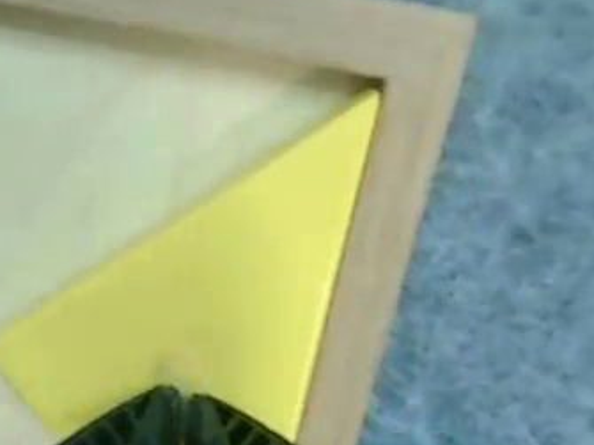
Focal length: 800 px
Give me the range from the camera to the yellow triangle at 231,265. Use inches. Approximately 4.6 in.
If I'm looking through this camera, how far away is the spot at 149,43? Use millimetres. Its depth is about 112 mm.
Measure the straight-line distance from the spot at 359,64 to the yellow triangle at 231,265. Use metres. It comes to 0.034 m.
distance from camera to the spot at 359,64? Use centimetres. Maybe 10.9 cm.
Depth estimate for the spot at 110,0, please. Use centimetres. 10.8 cm.
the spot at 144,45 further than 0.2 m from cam no
